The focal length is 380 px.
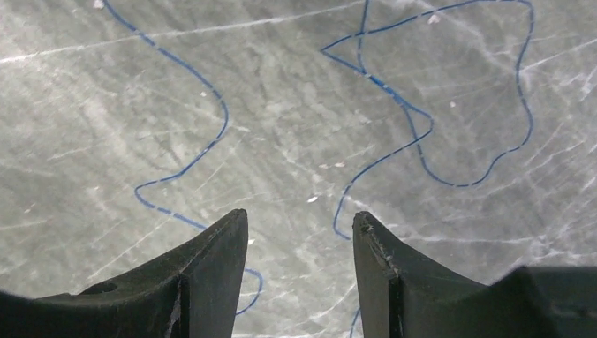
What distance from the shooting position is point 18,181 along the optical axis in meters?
0.311

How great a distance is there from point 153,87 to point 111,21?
2.18 inches

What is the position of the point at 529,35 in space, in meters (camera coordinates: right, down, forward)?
(0.210, -0.121, 0.338)

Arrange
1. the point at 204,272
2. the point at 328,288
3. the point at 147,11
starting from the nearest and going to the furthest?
the point at 204,272
the point at 147,11
the point at 328,288

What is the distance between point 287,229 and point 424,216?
133 mm

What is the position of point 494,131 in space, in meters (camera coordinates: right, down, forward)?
(0.186, -0.036, 0.355)

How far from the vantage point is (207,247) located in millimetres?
102

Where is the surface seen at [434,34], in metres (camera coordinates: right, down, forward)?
(0.118, -0.116, 0.327)

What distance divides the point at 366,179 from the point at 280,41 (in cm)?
14.1

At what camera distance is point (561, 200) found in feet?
1.256

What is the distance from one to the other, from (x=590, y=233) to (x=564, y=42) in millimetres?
207

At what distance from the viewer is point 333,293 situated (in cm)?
37.1

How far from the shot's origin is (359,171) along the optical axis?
347 mm

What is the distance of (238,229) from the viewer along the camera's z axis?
13.7 centimetres

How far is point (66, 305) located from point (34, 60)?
12.52 inches

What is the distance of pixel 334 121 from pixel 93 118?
0.194 meters

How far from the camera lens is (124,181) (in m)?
0.321

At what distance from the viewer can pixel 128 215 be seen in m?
0.328

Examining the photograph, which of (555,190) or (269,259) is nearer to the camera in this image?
(269,259)

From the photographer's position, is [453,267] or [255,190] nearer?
[255,190]

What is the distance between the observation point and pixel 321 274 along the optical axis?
0.365 meters

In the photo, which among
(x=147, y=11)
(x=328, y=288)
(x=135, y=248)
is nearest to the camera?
(x=147, y=11)
